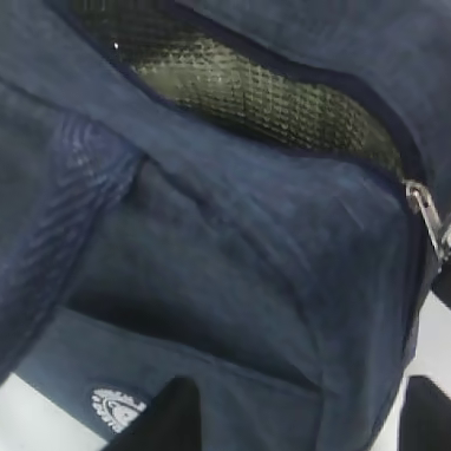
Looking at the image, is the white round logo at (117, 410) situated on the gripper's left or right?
left
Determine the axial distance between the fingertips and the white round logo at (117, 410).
3 inches
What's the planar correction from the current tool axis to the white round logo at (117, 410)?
left: 2 inches and down: 2 inches
